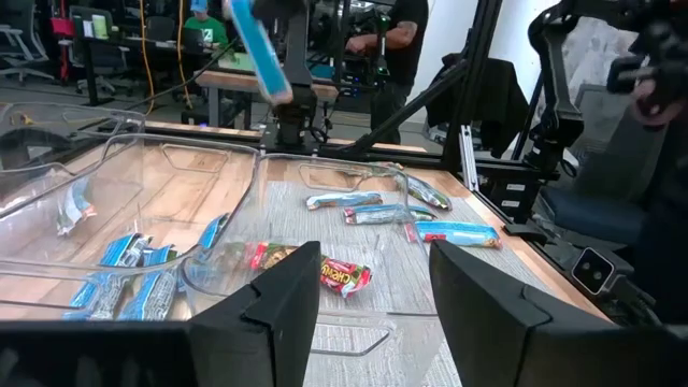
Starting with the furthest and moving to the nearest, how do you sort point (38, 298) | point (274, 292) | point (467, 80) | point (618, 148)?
point (618, 148) > point (467, 80) > point (38, 298) > point (274, 292)

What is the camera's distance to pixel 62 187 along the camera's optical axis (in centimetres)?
42.9

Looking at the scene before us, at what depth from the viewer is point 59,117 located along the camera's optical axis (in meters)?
0.66

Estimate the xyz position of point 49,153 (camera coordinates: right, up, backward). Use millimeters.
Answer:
(-505, 75, -586)

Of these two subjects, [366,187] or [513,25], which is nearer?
[366,187]

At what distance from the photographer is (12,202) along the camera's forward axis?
0.43 m

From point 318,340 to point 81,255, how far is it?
267 millimetres

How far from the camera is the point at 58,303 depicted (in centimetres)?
29.0

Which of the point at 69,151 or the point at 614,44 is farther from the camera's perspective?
the point at 614,44

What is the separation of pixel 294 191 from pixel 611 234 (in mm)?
1710

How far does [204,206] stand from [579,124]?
2.503 ft

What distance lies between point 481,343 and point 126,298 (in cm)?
31.3

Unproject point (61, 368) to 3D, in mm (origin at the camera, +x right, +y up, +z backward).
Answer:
(-30, -18, -36)

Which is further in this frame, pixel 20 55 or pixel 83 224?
pixel 20 55

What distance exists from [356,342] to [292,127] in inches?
20.08

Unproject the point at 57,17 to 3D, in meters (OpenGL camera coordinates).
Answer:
(-2.674, 1.661, -3.187)

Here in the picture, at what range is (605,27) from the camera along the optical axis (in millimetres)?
2166

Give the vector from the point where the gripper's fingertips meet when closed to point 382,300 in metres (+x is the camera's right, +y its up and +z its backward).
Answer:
(0.026, -0.086, -0.244)

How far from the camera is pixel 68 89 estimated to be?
358.5 cm

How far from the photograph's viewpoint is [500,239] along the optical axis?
516 millimetres

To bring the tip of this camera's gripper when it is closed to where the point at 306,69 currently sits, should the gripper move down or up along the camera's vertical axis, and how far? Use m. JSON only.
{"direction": "up", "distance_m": 0.262}

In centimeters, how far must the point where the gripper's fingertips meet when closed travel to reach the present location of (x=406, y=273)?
30.9

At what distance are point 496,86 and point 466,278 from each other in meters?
2.77

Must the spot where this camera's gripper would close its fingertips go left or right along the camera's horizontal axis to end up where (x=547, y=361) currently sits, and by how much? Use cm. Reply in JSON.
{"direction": "right", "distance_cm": 2.1}

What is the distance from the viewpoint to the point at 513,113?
2.60m

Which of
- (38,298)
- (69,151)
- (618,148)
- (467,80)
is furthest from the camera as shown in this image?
(618,148)

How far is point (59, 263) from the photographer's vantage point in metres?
0.33
